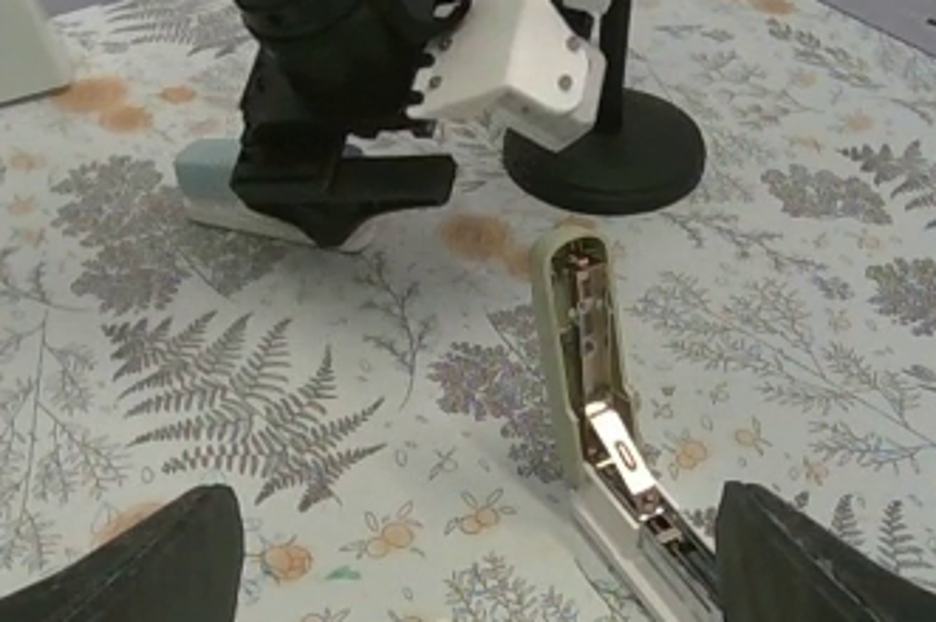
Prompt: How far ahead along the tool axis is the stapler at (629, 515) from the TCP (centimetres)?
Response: Estimated 14.3cm.

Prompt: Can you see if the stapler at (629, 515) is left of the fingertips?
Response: no

